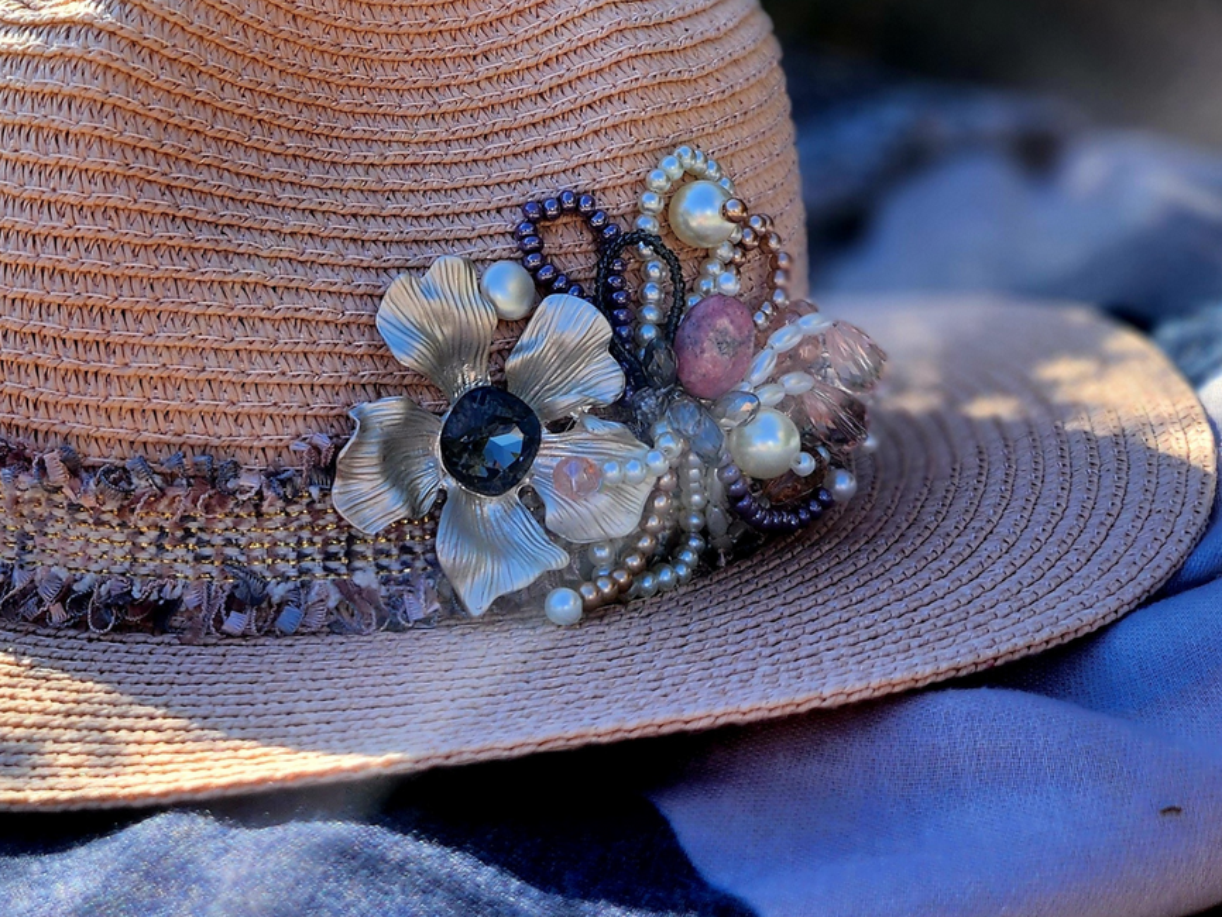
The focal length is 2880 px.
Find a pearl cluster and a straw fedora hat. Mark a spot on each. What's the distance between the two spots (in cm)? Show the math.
Pearl cluster: pixel (694, 429), depth ~ 58.6 cm
Straw fedora hat: pixel (319, 415), depth ~ 57.8 cm
Difference in the image plane ~ 7.6 cm
Depth difference = 58.6 - 57.8 = 0.8 cm
Total distance = sqrt(difference in the image plane**2 + depth difference**2) = sqrt(7.6**2 + 0.8**2) = 7.6 cm
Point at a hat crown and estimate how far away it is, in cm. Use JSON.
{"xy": [287, 164], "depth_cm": 58.2}
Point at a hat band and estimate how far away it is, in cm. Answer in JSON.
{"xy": [498, 464], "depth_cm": 57.1}
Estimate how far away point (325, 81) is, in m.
0.58
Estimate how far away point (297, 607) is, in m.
0.59
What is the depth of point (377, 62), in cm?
58.5
